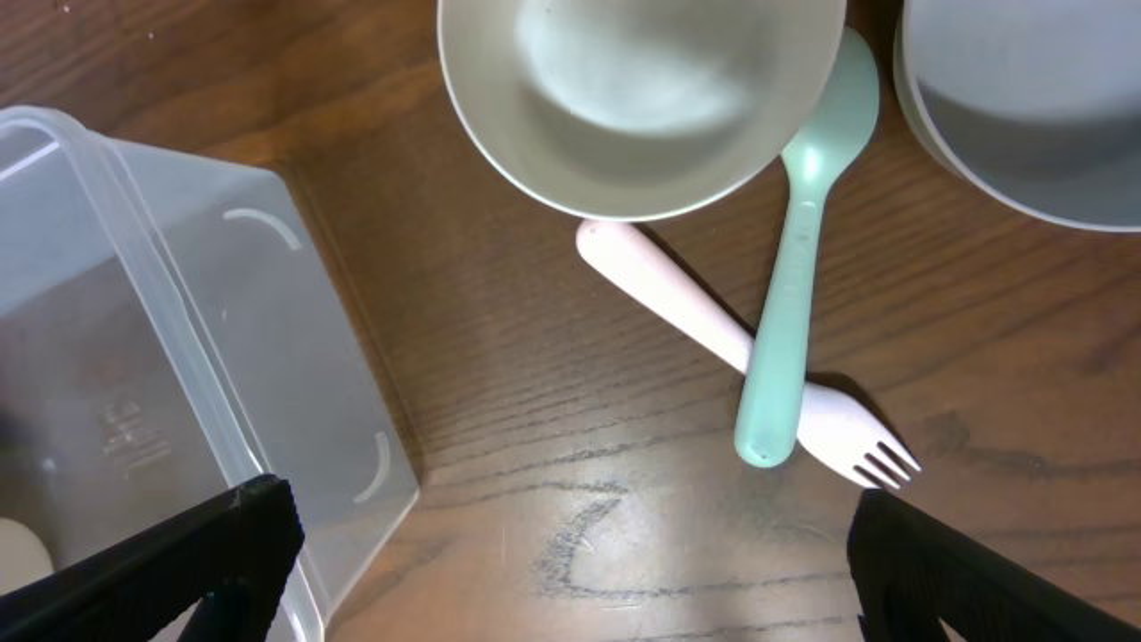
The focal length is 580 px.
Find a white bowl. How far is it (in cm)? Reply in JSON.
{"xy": [635, 100], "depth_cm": 21.6}
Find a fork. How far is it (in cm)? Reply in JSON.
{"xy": [845, 437], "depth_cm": 21.6}
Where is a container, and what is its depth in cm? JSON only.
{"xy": [188, 384], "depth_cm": 15.0}
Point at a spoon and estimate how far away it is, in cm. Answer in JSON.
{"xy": [829, 141], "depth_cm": 19.9}
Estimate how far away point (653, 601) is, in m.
0.249
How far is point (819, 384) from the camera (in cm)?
22.0
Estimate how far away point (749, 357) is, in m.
0.220
